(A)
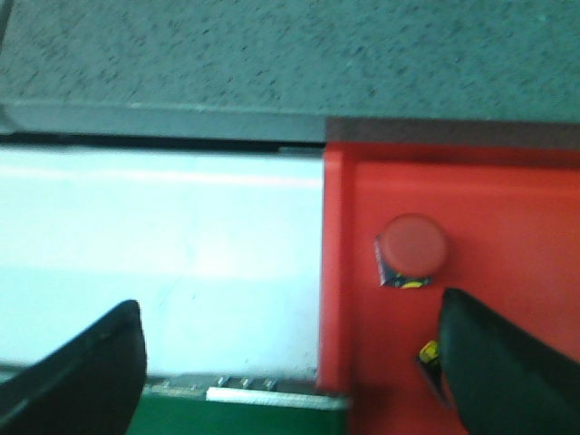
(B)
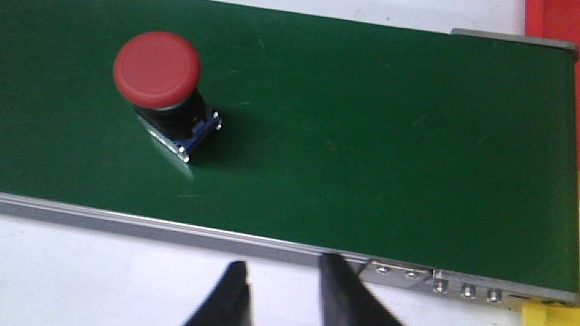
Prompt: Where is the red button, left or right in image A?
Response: right

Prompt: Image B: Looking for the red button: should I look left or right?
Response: left

